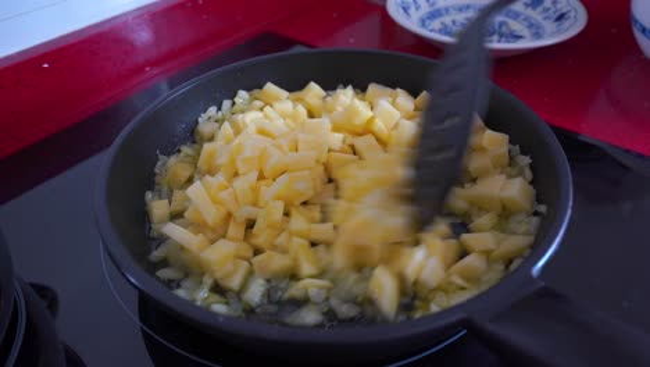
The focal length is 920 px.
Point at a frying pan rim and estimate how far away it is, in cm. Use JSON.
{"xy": [318, 332], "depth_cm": 47.4}
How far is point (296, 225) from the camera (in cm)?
59.4
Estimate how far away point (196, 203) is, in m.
0.61
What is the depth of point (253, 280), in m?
0.58
